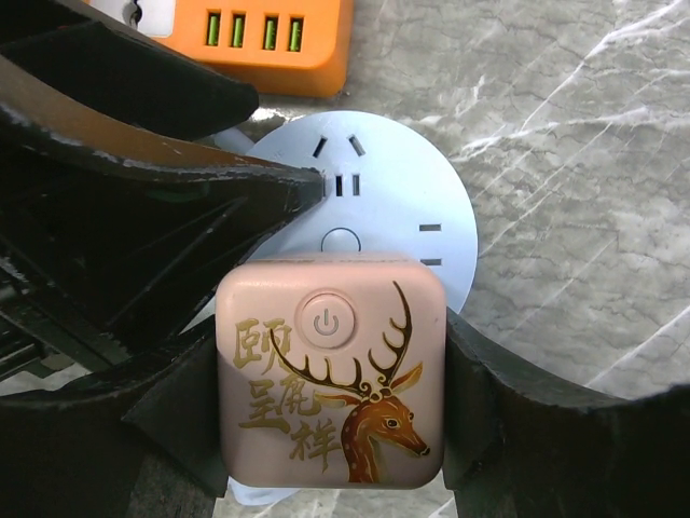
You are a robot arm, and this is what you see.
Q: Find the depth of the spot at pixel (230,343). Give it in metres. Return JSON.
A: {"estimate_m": 0.102}
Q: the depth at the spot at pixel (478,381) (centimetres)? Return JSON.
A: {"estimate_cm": 8.3}
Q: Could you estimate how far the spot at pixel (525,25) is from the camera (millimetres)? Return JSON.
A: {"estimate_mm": 175}
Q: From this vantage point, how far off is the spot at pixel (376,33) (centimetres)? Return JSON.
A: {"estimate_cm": 18.0}
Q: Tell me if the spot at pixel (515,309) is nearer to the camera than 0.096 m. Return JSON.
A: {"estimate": false}
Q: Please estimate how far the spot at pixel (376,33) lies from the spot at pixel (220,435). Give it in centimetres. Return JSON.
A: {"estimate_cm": 16.4}
